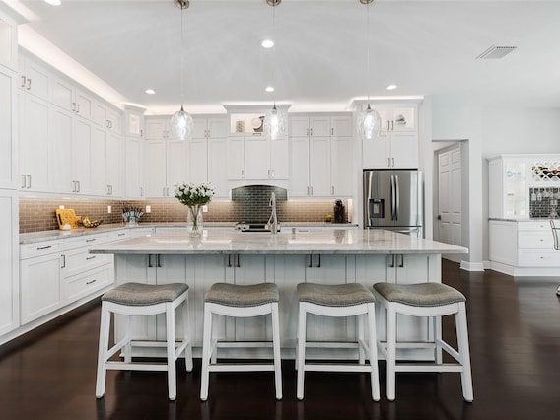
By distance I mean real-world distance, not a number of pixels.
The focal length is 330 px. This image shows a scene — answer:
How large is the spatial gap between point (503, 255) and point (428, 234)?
1.69 metres

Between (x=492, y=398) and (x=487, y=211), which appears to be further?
(x=487, y=211)

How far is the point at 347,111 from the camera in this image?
5506 mm

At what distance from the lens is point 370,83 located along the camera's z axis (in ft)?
14.7

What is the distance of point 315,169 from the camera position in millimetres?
5489

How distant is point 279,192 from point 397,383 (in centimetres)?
396

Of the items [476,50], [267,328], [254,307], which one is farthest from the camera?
[476,50]

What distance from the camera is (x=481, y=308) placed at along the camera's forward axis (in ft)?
12.4

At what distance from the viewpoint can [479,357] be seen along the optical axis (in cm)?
259

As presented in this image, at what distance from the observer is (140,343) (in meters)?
2.34

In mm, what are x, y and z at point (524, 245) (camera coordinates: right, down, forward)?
(3842, 567, 5315)

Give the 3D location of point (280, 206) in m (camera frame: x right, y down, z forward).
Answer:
(0.00, -0.06, 5.83)

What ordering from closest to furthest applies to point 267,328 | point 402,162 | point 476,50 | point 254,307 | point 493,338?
1. point 254,307
2. point 267,328
3. point 493,338
4. point 476,50
5. point 402,162

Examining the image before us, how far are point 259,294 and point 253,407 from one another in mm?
645

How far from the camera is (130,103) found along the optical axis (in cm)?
522

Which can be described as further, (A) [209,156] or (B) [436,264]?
(A) [209,156]

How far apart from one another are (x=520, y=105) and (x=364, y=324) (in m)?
5.50

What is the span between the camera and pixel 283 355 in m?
2.47

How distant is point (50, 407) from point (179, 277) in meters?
1.05

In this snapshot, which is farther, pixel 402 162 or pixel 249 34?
pixel 402 162

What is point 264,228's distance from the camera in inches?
208

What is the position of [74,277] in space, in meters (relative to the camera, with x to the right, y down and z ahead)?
(-2.36, 0.77, 3.65)

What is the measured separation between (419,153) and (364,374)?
3.85 m
